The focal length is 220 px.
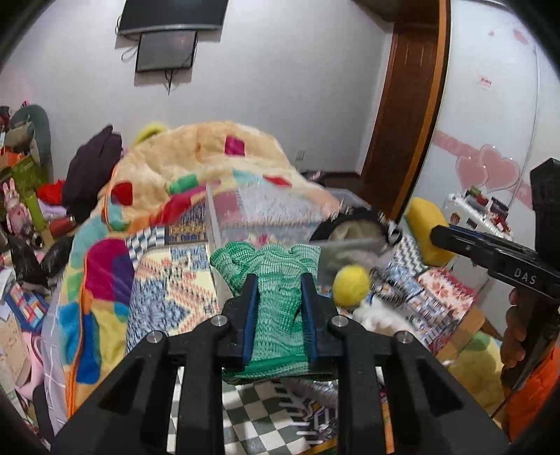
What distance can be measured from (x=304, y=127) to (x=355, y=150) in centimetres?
77.7

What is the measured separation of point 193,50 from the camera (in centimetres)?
96.7

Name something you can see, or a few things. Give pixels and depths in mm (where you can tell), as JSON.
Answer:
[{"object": "green knitted cloth", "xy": [276, 280], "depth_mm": 114}, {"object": "clear plastic bin", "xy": [241, 214]}, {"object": "small yellow ball", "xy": [351, 285], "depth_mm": 219}]

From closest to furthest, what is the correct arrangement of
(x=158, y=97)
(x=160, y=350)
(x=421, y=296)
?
(x=160, y=350) → (x=421, y=296) → (x=158, y=97)

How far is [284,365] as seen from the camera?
7.6cm

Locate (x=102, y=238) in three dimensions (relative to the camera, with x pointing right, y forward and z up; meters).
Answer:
(-0.458, 0.410, -0.033)

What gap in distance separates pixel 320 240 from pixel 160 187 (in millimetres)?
576

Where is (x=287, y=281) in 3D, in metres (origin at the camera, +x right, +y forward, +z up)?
(0.004, 0.114, -0.030)

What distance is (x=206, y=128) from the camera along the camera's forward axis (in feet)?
2.457

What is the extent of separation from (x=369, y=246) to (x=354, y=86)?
7.053 feet

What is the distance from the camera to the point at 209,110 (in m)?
1.350

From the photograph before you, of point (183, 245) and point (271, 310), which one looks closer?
point (271, 310)

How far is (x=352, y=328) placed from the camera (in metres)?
0.070

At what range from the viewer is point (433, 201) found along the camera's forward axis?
3.620ft

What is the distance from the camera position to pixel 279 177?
0.747m

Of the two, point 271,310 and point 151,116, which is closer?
point 271,310

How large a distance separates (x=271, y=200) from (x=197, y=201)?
16.4 centimetres

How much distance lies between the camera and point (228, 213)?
38.5 cm
